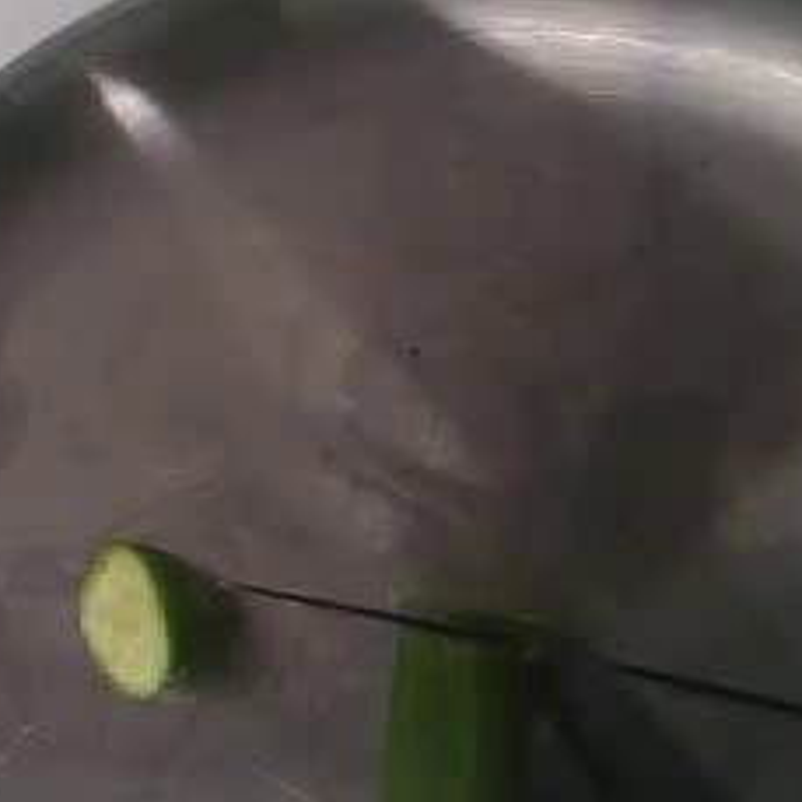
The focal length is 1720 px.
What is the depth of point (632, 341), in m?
0.254
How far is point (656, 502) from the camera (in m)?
0.249
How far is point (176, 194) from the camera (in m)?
0.273
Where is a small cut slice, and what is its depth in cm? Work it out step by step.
Pixel: (138, 618)
Opposite edges: (83, 582), (210, 662)
Apparent size = sqrt((210 - 83)**2 + (662 - 582)**2) = 150 px
Real size ~ 2.2 cm
Distance = focal length * real size / apparent size = 1720 * 2.2 / 150 = 25.2 cm
